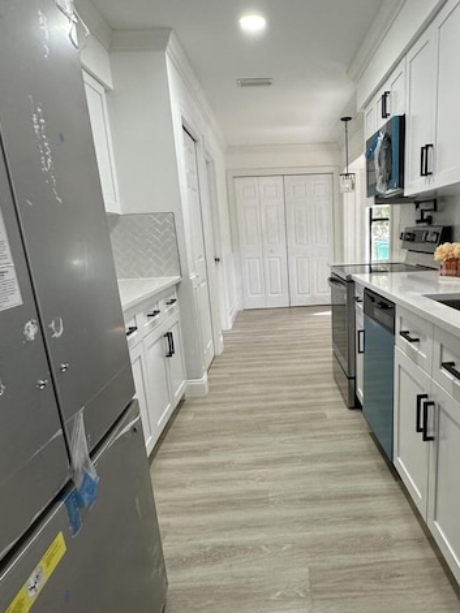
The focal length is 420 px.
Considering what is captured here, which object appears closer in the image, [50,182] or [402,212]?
[50,182]

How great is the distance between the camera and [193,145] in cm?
415

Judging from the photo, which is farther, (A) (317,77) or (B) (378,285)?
(A) (317,77)

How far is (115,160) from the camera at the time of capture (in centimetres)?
328

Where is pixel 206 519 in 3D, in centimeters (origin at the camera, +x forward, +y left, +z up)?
(192, 10, -100)

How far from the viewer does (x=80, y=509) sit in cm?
93

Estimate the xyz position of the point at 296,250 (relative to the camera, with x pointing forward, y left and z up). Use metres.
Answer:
(6.84, -1.13, 0.85)

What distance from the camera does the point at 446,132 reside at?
83.7 inches

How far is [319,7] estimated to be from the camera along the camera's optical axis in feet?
9.30

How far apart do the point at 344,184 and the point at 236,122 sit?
1527 mm

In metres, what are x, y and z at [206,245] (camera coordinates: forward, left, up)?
(4.43, 0.18, 0.58)

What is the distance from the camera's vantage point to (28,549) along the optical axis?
747mm

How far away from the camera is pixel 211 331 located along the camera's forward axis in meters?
4.49

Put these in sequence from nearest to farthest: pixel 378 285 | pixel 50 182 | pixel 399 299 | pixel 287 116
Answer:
pixel 50 182 < pixel 399 299 < pixel 378 285 < pixel 287 116

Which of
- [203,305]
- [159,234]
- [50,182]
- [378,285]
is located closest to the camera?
[50,182]

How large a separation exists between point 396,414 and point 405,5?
235 cm

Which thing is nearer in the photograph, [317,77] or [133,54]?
[133,54]

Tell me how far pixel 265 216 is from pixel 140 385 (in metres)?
4.89

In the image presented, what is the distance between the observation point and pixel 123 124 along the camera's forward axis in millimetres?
3258

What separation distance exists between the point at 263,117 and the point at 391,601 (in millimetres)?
5139

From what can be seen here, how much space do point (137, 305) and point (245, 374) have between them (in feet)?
5.96

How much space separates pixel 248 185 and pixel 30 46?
19.6 ft

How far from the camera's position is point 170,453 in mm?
2597
